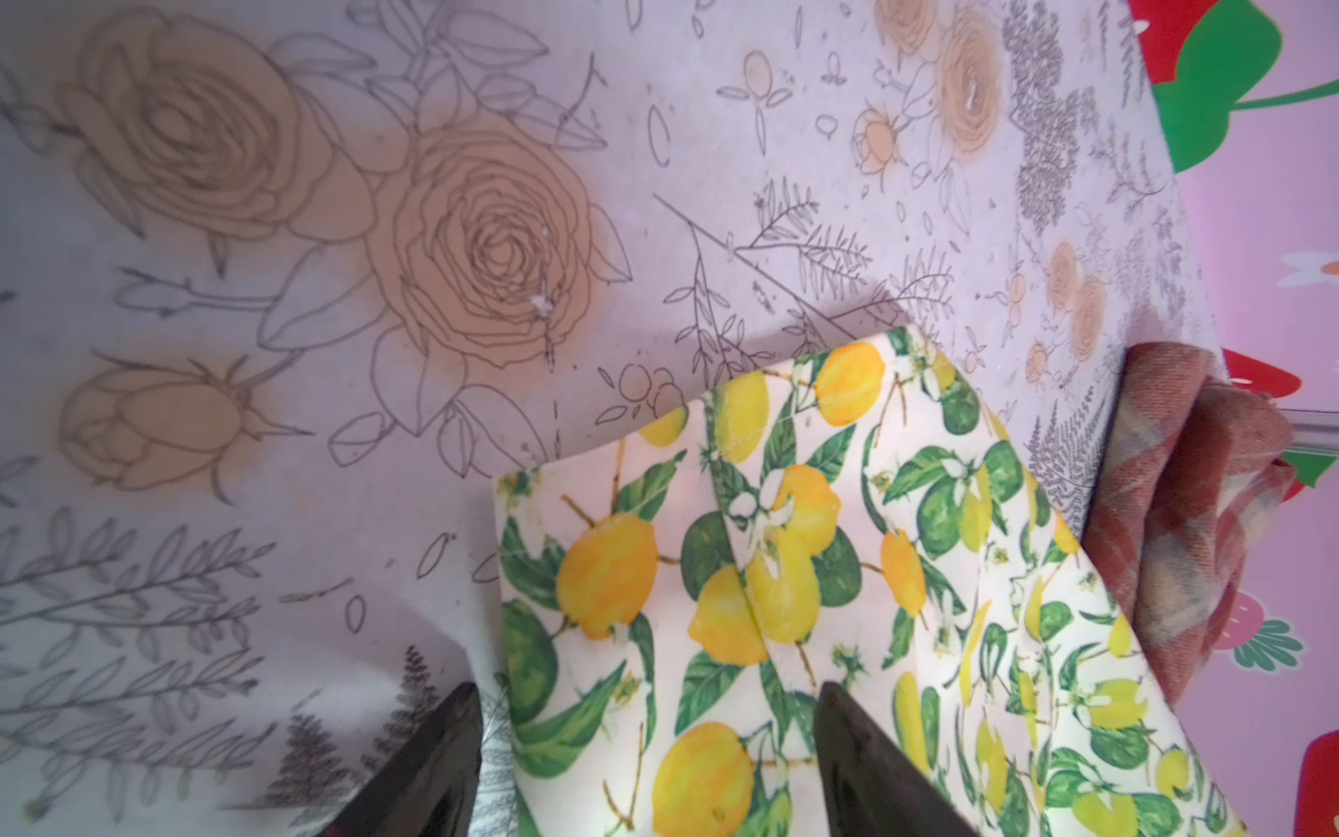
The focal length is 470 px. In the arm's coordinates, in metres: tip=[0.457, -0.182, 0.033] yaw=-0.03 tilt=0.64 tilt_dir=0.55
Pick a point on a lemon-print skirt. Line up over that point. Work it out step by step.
Lemon-print skirt: at (820, 530)
Spot straight below the gripper: (598, 655)
Offset right in the image ≈ 0.058 m
Offset up in the image ≈ 0.024 m
Image right, in the arm's axes = (cos(yaw), sin(yaw)) = (cos(-0.03), sin(-0.03)) = (1.000, -0.030)
Image up, in the arm's axes = (-sin(yaw), cos(yaw)) = (0.030, 1.000)
Move = offset right * image right + offset up * image up = 0.058 * (1.000, -0.030) + 0.024 * (0.030, 1.000) = (0.059, 0.022) m
New position = tip + move = (0.457, -0.182) + (0.059, 0.022) = (0.516, -0.160) m
Length of the move = sqrt(0.059^2 + 0.022^2) = 0.063 m
Lined up before the move (within 0.02 m)? 0.063 >= 0.02, so no
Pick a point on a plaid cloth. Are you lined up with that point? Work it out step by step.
Plaid cloth: at (1197, 478)
Spot straight below the gripper: (598, 655)
Offset right in the image ≈ 0.352 m
Offset up in the image ≈ 0.010 m
Image right, in the arm's axes = (cos(yaw), sin(yaw)) = (cos(-0.03), sin(-0.03)) = (1.000, -0.030)
Image up, in the arm's axes = (-sin(yaw), cos(yaw)) = (0.030, 1.000)
Move = offset right * image right + offset up * image up = 0.352 * (1.000, -0.030) + 0.010 * (0.030, 1.000) = (0.352, -0.001) m
New position = tip + move = (0.457, -0.182) + (0.352, -0.001) = (0.809, -0.183) m
Length of the move = sqrt(0.352^2 + (-0.001)^2) = 0.352 m
Lined up (within 0.02 m)? 0.352 >= 0.02, so no
